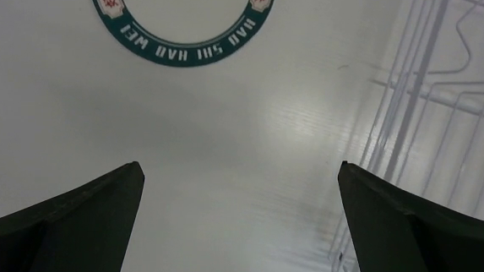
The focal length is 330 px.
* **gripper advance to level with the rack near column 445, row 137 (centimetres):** 14
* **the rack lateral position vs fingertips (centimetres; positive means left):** -22
